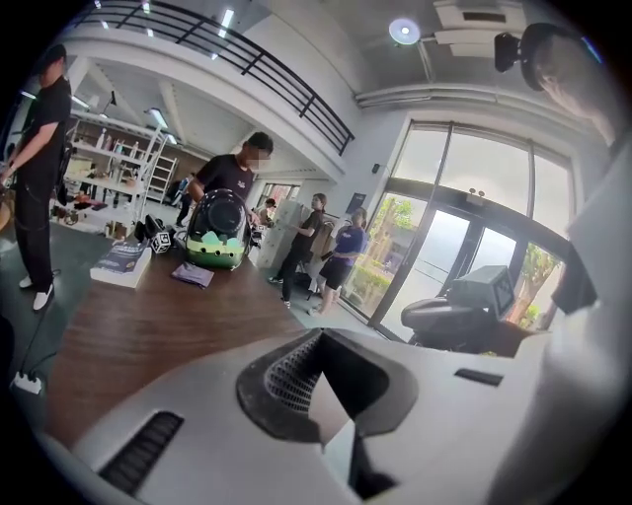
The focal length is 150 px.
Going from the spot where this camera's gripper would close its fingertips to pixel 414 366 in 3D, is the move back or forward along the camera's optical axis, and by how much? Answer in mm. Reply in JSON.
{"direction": "back", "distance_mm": 61}

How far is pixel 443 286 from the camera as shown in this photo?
186.2 cm

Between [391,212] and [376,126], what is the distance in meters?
2.217

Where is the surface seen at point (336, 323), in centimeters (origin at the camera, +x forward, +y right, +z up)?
(224.3, 28.5, -109.8)

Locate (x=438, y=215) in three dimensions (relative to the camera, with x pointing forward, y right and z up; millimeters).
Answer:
(2072, 2023, 650)

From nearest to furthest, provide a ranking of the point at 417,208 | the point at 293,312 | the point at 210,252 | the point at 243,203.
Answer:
the point at 210,252
the point at 243,203
the point at 293,312
the point at 417,208

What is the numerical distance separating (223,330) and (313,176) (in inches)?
163.80

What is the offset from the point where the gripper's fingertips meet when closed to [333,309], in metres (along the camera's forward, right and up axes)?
(2.537, 0.268, -0.962)

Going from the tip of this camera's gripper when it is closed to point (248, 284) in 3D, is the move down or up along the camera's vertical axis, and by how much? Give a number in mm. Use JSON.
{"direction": "down", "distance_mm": 108}

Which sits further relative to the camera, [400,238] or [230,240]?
[400,238]

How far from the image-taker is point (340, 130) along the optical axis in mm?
2914

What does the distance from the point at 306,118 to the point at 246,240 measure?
3018mm

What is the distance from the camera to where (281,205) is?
365.6cm

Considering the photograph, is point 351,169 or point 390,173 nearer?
point 390,173

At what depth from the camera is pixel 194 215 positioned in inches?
23.66

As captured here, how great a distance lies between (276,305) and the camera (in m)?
0.690

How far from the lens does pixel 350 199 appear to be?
295.8 centimetres

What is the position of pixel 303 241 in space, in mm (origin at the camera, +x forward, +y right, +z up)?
(2178, -214, 191)

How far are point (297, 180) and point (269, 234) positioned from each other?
1969mm

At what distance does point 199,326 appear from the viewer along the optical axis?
36.3 centimetres

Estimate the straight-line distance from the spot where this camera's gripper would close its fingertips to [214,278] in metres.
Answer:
0.735

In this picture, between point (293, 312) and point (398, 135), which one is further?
point (398, 135)

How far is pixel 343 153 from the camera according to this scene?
3293 mm

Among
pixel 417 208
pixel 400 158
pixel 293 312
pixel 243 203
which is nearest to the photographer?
pixel 243 203

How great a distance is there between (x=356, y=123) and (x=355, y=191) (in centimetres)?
216.6

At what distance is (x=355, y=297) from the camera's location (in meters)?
2.899

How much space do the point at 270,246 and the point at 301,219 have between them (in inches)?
40.65
